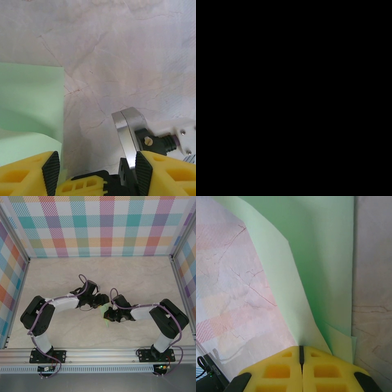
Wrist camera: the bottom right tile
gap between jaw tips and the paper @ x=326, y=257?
2.3 in
